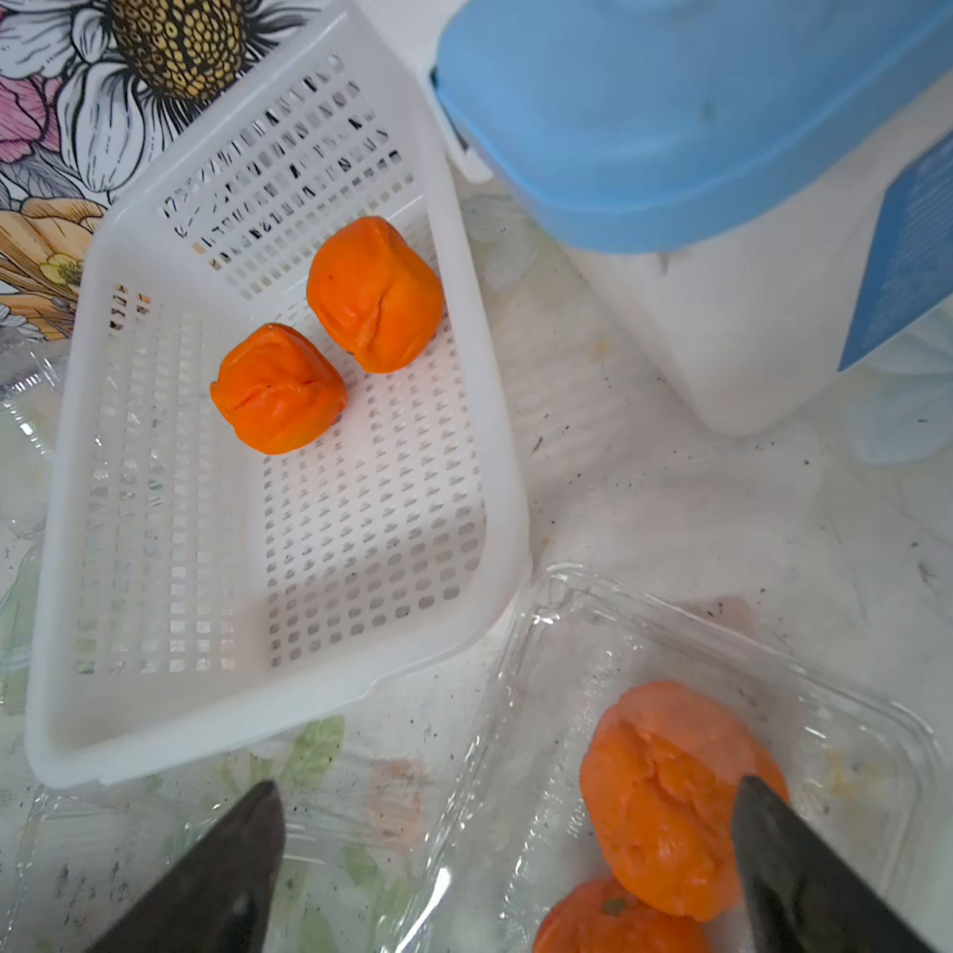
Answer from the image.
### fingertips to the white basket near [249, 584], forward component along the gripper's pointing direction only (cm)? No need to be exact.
22

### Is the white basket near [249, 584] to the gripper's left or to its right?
left

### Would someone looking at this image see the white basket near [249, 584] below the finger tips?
no

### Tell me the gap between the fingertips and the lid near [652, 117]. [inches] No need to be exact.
4

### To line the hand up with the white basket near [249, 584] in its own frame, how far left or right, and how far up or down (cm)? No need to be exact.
17 to the left, 11 down

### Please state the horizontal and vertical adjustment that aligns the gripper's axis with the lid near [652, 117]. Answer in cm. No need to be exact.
2 to the right, 10 up

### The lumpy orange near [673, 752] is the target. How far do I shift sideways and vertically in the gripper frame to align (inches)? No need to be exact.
2 to the right, 2 down

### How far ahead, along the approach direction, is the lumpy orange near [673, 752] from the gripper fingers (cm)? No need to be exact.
5

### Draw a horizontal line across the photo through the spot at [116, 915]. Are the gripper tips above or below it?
above

